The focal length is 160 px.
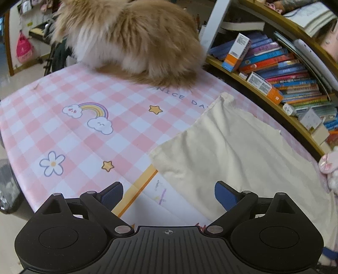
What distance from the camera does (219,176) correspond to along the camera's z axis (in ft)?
0.72

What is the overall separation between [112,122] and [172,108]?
0.12 m

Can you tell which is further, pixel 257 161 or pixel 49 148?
pixel 257 161

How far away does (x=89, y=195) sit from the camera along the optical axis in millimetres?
86

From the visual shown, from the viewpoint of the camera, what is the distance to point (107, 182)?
6.55 inches

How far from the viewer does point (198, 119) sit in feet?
0.94

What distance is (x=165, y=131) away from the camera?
0.25 meters

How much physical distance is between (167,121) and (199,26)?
0.59 metres

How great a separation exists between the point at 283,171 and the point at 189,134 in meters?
0.23

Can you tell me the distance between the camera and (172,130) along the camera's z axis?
25.2 centimetres

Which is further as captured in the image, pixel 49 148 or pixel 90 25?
pixel 90 25

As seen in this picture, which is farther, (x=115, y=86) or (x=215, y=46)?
(x=215, y=46)

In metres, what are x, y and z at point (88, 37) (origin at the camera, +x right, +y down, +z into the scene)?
(-0.157, -0.210, 0.224)

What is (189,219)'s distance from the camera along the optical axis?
168 mm

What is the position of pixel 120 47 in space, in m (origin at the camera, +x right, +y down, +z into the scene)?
(-0.099, -0.195, 0.262)

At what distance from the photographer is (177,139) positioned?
238 mm

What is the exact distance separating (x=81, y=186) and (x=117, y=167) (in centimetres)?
4.9
